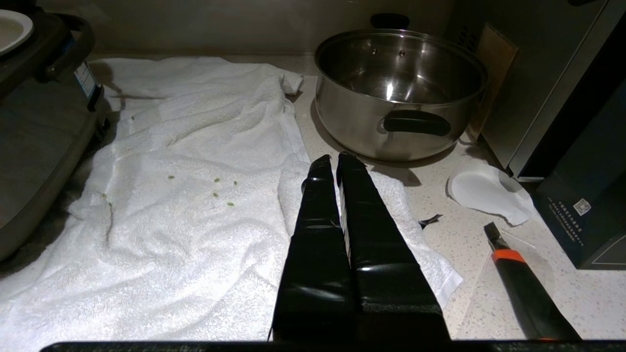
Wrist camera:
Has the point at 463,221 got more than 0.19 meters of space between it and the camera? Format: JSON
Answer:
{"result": true}
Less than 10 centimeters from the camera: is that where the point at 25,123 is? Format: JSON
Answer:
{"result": false}
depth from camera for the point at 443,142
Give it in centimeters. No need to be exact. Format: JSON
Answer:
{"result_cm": 41}
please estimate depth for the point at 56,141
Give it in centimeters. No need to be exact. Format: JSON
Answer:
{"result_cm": 34}
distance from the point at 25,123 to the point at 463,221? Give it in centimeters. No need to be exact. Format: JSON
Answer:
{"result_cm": 47}
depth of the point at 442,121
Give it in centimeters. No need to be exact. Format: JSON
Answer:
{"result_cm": 33}
